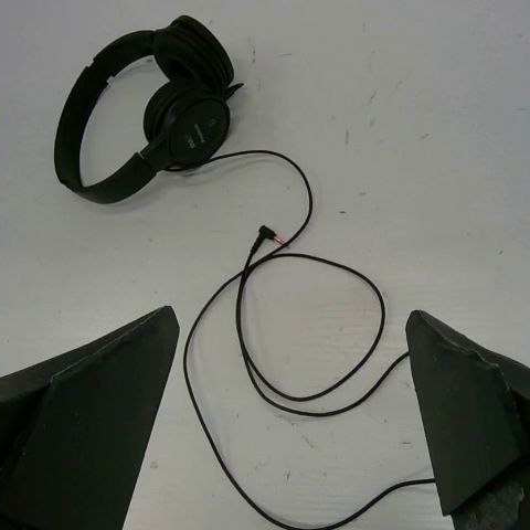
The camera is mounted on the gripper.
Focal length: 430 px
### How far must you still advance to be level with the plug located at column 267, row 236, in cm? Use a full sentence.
In the pointing direction, the distance still to close between the jaws and the plug located at column 267, row 236 is 15.7 centimetres.

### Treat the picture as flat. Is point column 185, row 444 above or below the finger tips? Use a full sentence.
In the picture, point column 185, row 444 is below the finger tips.

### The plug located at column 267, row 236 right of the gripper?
no

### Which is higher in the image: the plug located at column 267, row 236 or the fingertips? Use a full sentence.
In the image, the plug located at column 267, row 236 appears higher than the fingertips.

